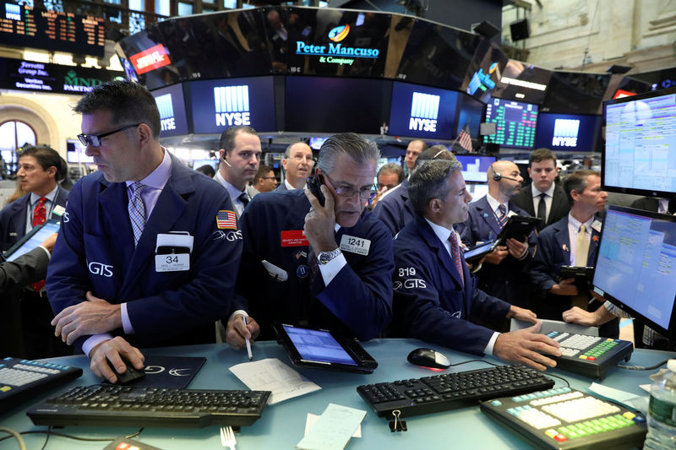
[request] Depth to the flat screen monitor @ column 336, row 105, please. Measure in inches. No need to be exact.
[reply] The depth is 182 in.
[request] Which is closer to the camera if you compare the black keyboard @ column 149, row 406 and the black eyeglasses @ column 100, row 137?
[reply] the black keyboard
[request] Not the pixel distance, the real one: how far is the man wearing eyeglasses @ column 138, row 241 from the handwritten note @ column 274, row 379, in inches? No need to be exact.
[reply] My estimate is 20 in.
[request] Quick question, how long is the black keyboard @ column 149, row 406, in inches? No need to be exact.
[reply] 18 in end to end.
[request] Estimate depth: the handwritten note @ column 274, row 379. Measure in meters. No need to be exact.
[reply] It's roughly 1.24 m from the lens.
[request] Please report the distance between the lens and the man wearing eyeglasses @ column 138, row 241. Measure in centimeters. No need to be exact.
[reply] That's 140 cm.
